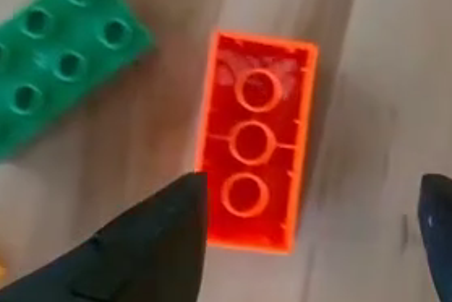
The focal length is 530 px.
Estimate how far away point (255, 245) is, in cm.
15.7
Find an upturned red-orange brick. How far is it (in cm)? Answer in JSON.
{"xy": [255, 142], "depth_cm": 16.1}
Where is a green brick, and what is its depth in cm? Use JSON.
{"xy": [36, 60], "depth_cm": 15.4}
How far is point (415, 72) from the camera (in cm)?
18.7
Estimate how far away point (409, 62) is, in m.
0.19
